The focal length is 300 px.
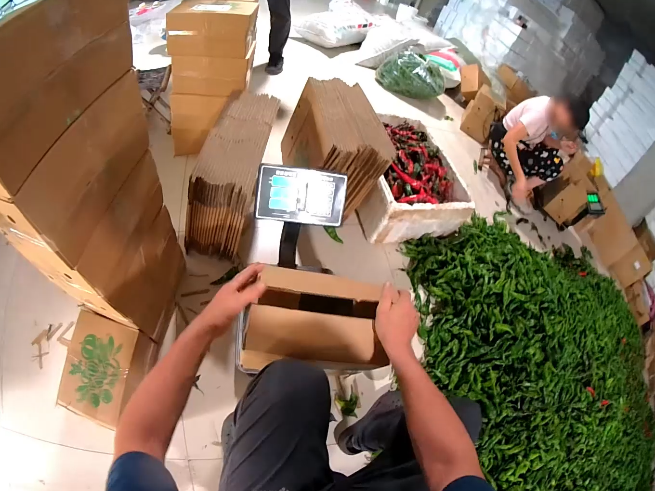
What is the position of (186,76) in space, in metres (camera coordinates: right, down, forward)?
(-0.471, -0.590, 0.813)

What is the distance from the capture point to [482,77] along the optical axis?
1.847 metres

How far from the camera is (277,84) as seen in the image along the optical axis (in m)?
1.618

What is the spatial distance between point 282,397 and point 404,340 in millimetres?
235

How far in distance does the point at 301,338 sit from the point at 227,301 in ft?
0.484

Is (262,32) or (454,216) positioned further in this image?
(262,32)

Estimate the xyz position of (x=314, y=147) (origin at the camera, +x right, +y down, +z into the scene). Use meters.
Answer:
(-0.040, -0.326, 0.947)

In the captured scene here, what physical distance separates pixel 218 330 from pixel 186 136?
906 millimetres

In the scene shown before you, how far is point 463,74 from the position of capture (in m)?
1.918

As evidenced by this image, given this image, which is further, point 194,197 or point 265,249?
point 265,249

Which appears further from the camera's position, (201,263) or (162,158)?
(162,158)

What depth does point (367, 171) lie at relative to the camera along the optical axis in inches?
36.61

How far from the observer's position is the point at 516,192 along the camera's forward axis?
1391 mm

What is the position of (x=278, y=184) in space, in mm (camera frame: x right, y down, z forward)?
(-127, -158, 750)

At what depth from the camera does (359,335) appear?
0.524m

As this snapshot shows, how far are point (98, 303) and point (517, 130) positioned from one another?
182.2 centimetres

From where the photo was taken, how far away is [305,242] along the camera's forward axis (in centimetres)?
109.6

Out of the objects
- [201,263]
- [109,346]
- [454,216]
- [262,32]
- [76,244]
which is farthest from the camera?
[262,32]

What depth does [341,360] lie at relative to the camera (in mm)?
541

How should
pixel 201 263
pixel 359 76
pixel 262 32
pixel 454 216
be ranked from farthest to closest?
1. pixel 359 76
2. pixel 262 32
3. pixel 454 216
4. pixel 201 263

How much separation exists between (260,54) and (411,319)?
186.6 cm

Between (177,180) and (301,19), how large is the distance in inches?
69.49

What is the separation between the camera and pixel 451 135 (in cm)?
181.1
